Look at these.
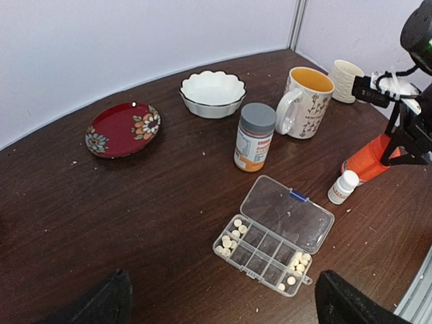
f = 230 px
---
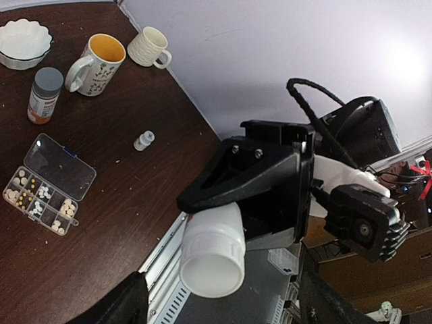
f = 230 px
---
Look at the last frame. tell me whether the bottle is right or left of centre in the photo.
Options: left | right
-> left
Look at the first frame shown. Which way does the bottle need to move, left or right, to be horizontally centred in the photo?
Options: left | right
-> left
